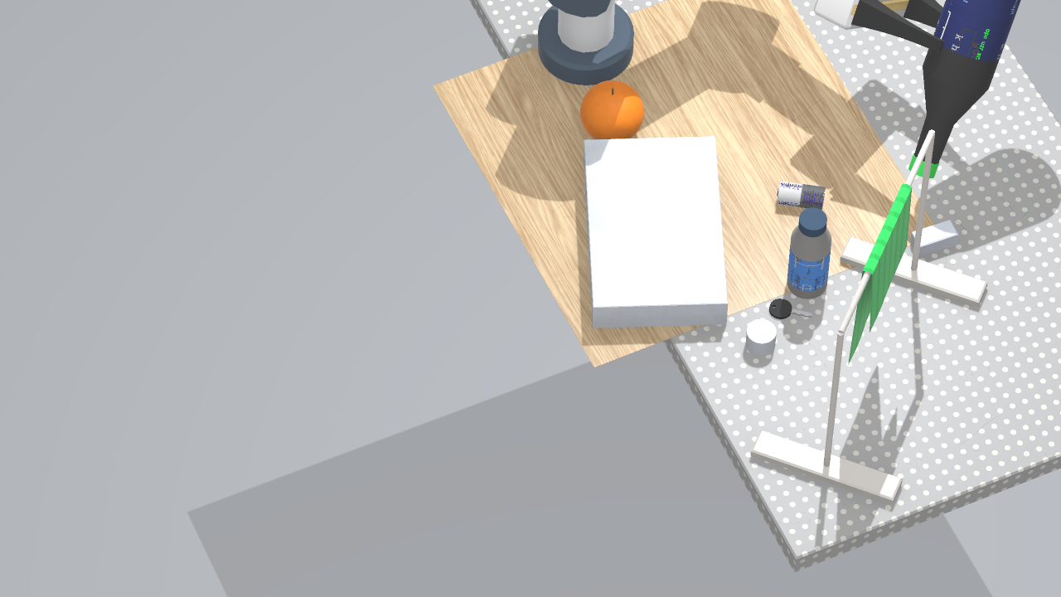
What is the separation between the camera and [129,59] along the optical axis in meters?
6.027

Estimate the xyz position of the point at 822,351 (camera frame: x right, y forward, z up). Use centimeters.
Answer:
(31.6, 459.7, -5.7)

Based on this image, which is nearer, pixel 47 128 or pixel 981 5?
pixel 981 5

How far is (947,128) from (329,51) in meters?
1.610

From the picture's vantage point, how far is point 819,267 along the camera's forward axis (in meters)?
4.591

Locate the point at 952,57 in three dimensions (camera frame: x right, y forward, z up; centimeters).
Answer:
(45.3, 456.3, 25.8)

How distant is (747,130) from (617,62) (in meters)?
0.165

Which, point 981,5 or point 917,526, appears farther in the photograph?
point 917,526

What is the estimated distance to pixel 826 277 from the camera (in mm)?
4623

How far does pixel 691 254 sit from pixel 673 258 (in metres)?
0.021

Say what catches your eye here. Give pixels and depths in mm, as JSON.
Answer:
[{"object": "cap", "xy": [761, 337], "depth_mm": 4576}, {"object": "key", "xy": [785, 309], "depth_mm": 4624}]

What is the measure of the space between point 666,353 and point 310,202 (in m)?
0.548

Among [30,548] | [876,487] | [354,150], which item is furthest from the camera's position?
[354,150]

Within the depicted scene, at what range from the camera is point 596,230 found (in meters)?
4.638

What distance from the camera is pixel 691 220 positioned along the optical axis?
4.646 metres

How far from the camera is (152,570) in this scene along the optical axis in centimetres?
554.1

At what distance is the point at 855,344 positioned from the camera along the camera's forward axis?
4478 mm

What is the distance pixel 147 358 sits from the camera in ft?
18.807
